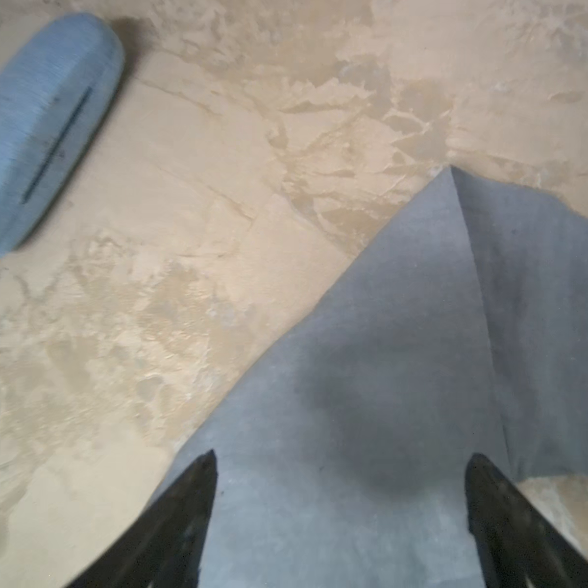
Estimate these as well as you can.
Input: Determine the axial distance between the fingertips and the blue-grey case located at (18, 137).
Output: 141 mm.
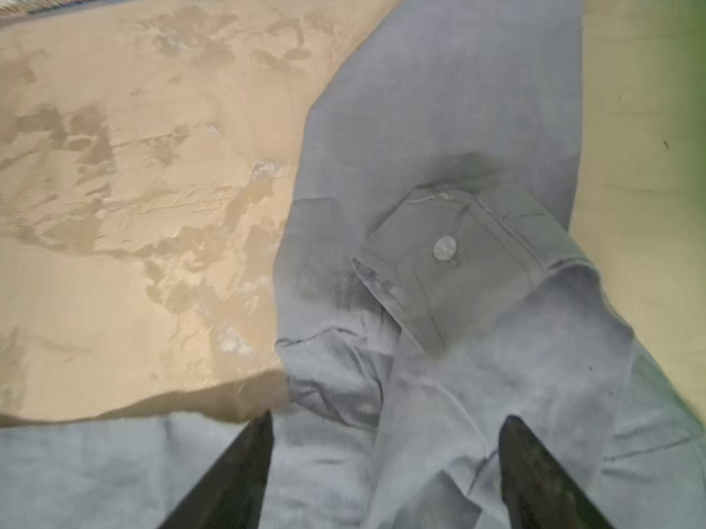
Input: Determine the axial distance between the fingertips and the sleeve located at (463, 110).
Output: 174 mm.
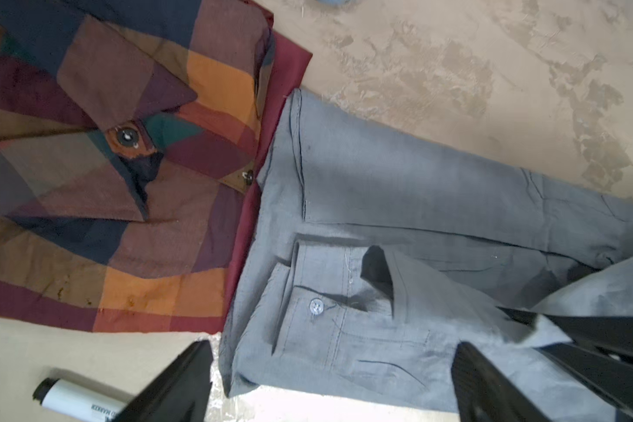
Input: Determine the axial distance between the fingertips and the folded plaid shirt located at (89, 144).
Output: 130 mm.
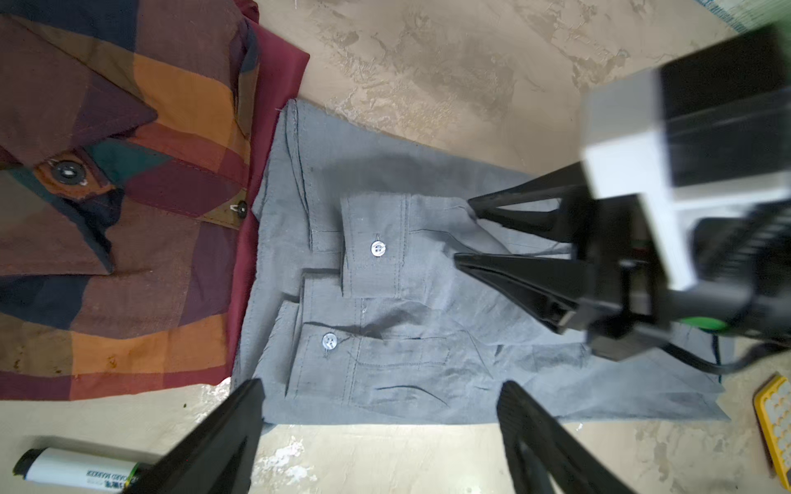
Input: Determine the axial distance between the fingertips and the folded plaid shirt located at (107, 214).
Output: 93 mm.
